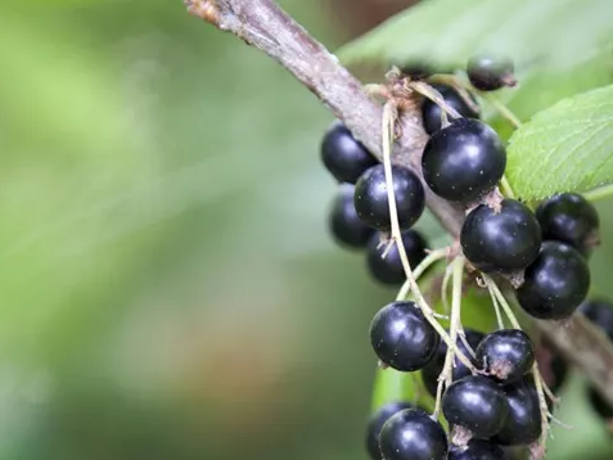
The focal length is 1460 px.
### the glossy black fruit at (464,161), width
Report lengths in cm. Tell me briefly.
The glossy black fruit at (464,161) measures 1.1cm across.

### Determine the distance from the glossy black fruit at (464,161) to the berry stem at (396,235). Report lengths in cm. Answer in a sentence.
The actual distance between the glossy black fruit at (464,161) and the berry stem at (396,235) is close to 1.3cm.

